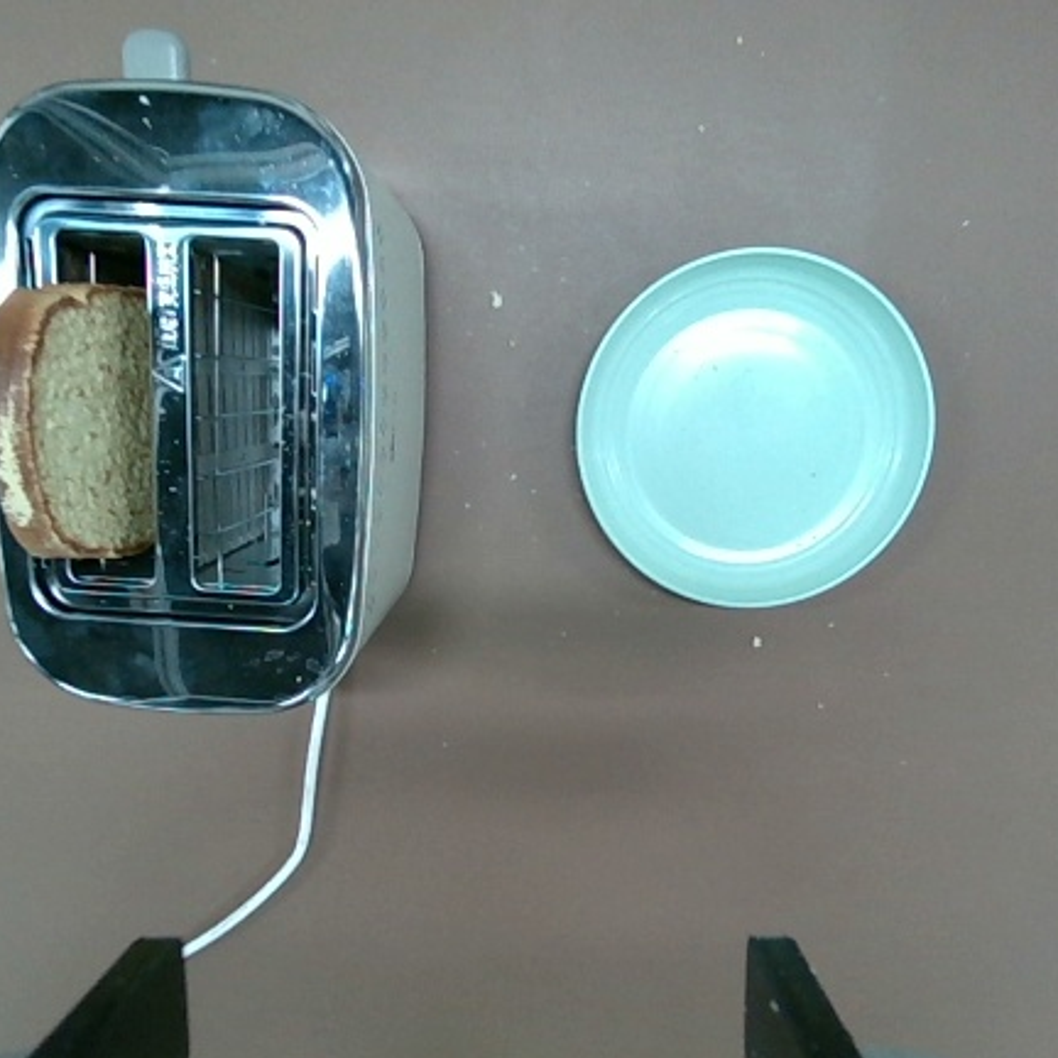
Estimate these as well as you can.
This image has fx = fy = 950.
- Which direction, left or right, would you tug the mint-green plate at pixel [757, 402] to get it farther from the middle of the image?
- Right
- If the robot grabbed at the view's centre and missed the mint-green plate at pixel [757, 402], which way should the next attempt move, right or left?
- Right
